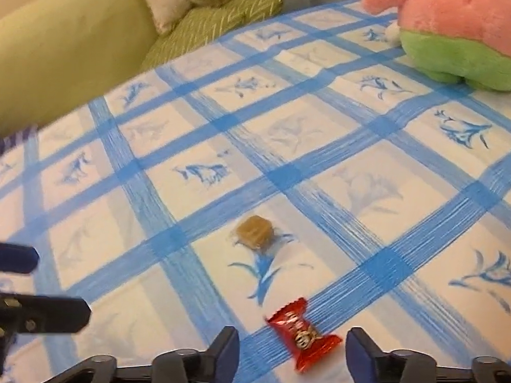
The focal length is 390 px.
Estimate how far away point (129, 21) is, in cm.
102.0
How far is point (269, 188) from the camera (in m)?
0.314
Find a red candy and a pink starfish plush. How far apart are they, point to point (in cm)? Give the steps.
Red candy: pixel (307, 346), depth ≈ 21.0 cm
Pink starfish plush: pixel (467, 20), depth ≈ 30.0 cm
Difference in the image plane ≈ 32.0 cm
Depth difference = 30.0 − 21.0 = 9.0 cm
Straight-line distance = √(difference in the image plane² + depth difference²) = √(32.0² + 9.0²) = 33.2 cm
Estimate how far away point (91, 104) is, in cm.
47.4
